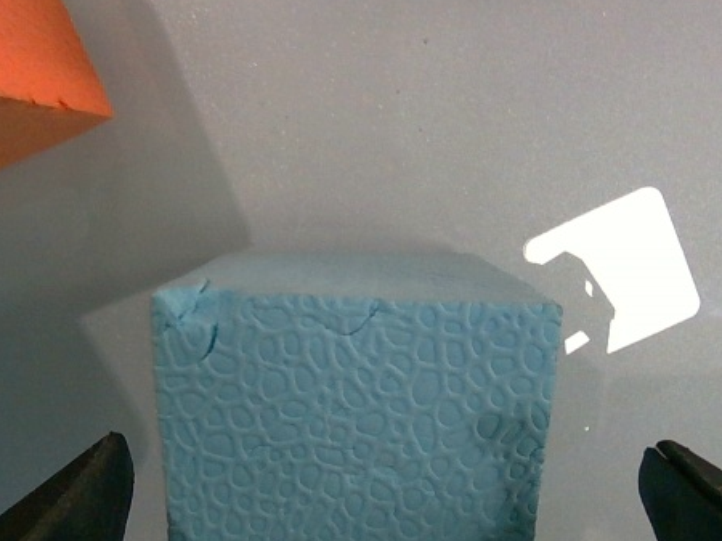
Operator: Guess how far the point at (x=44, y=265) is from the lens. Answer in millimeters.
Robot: 154
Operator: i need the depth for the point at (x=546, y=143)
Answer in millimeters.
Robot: 157
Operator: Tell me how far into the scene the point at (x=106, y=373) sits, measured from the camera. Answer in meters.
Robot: 0.159
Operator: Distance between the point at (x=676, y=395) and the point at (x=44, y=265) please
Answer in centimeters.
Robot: 16.2
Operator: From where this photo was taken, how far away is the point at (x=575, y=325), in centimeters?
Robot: 16.1
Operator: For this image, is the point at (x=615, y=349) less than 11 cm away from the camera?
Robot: No
